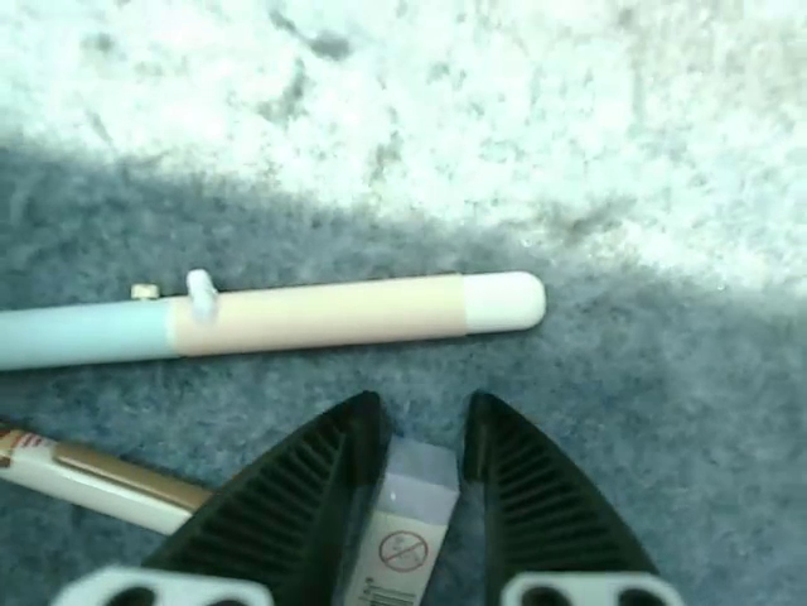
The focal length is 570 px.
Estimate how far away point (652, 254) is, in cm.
11.2
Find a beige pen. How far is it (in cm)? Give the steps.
Location: (82, 476)
Edges: (88, 508), (106, 454)
Size in pixels = √((106 − 88)² + (508 − 454)²) = 57 px
Real size ≈ 1.2 cm
Distance = focal length × real size ÷ size in pixels = 570 × 1.2 ÷ 57 = 12.0 cm
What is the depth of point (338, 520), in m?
0.100
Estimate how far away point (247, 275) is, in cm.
11.6
